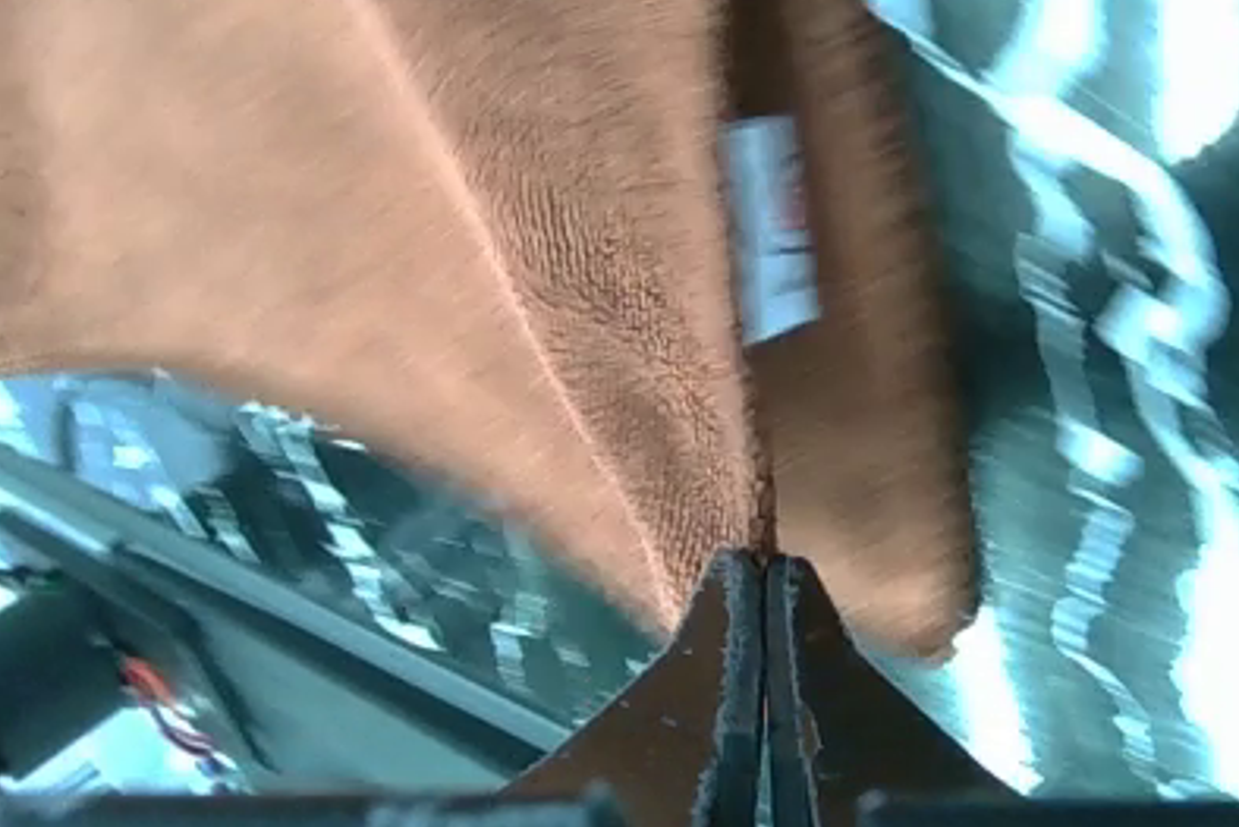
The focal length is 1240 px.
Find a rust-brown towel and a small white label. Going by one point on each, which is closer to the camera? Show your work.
Rust-brown towel: pixel (309, 4), depth ~ 18.6 cm
Small white label: pixel (772, 218), depth ~ 14.0 cm
Compare the depths: 14.0 < 18.6
Closer to the camera: small white label
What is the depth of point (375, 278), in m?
0.21
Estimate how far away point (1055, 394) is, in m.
0.14
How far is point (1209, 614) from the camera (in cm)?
14.5
